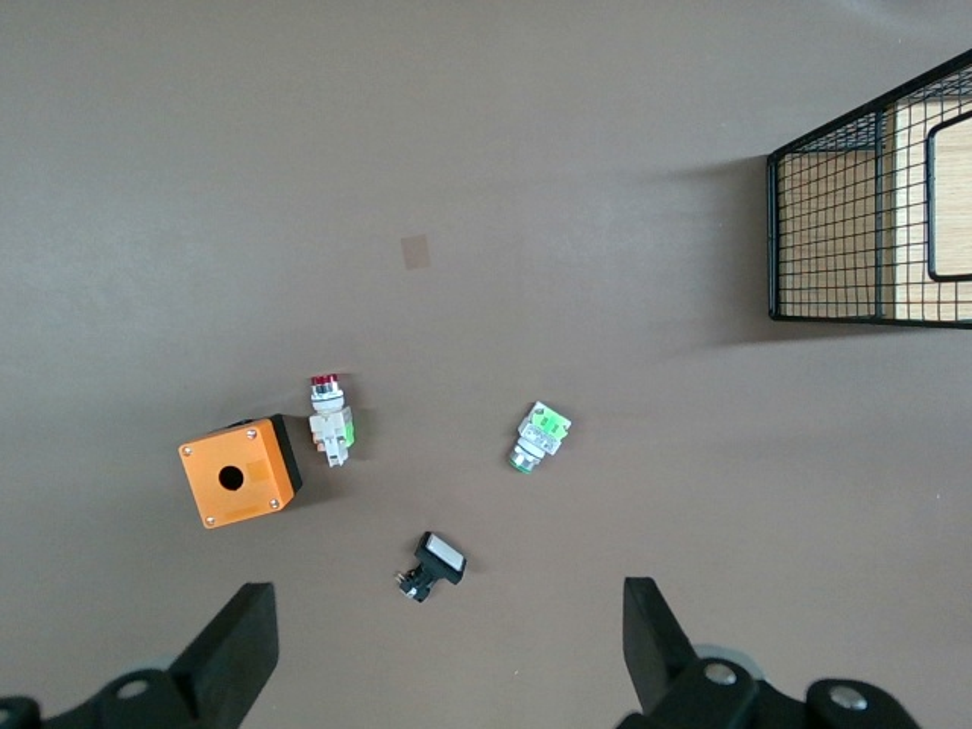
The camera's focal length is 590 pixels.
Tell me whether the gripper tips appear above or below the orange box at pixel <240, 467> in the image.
Below
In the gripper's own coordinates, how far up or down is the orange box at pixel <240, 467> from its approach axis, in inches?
Down by 2.0in
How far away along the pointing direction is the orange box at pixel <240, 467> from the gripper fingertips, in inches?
13.2in
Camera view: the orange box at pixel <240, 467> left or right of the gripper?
Left
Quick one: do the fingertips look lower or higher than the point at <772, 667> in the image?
Higher
